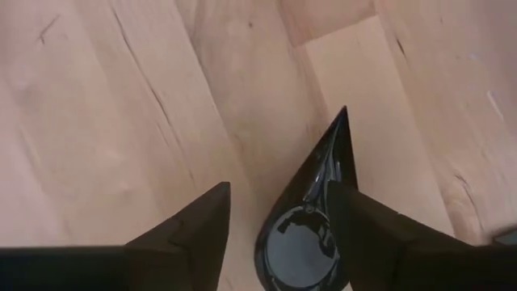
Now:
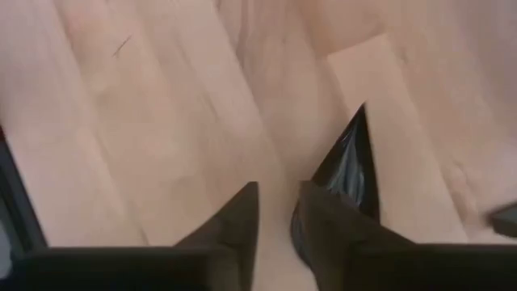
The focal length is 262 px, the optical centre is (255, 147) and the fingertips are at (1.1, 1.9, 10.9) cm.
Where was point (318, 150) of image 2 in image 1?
[291, 159]
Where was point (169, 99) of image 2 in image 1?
[109, 97]
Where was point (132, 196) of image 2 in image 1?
[69, 212]
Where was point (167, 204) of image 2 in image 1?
[110, 221]
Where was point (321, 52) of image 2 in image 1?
[296, 38]
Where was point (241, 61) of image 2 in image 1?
[197, 51]
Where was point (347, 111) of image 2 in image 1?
[326, 113]
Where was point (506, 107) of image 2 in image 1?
out of view
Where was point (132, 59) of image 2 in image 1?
[63, 45]
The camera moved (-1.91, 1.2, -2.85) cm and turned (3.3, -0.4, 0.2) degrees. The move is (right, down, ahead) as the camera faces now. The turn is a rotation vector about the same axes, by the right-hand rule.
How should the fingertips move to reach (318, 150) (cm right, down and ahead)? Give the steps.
In image 1: (291, 159)
Lens distortion: small
Corrected for the turn = (291, 159) rotated by (-3.3, 0.4, -0.2) degrees = (293, 174)
Parallax in x = 293 - 318 = -25 px
Pixels from centre = 293 - 255 = 38 px
Depth = (focal length * move right - pixels from centre * move ahead) / parallax = (262 * (-1.91) - 38 * (-2.85)) / (-25) = (-500.42 - (-108.3)) / (-25) = -392.12 / (-25) = 15.7 cm
Right of the camera = (x - centre x) * depth / focal length = (318 - 255) * 15.7 / 262 = 3.8 cm
Down from the camera = (y - centre y) * depth / focal length = (150 - 147) * 15.7 / 262 = 0.2 cm
From the fingertips = (right, down, depth) - fingertips = (3.8, 0.2, 15.7) - (1.1, 1.9, 10.9) = (2.7, -1.7, 4.8) cm
If I closed now, would that point be between the fingertips? no
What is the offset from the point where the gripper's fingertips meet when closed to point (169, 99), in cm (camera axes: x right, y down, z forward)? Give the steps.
In image 1: (109, 97)
Lens distortion: small
Corrected for the turn = (109, 97) rotated by (-3.3, 0.4, -0.2) degrees = (113, 113)
Parallax in x = 113 - 169 = -56 px
Pixels from centre = 113 - 255 = -142 px
Depth = (focal length * move right - pixels from centre * move ahead) / parallax = (262 * (-1.91) - (-142) * (-2.85)) / (-56) = (-500.42 - 404.7) / (-56) = -905.12 / (-56) = 16.2 cm
Right of the camera = (x - centre x) * depth / focal length = (169 - 255) * 16.2 / 262 = -5.3 cm
Down from the camera = (y - centre y) * depth / focal length = (99 - 147) * 16.2 / 262 = -3.0 cm
From the fingertips = (right, down, depth) - fingertips = (-5.3, -3.0, 16.2) - (1.1, 1.9, 10.9) = (-6.4, -4.9, 5.3) cm
If I closed now, would that point be between the fingertips? no
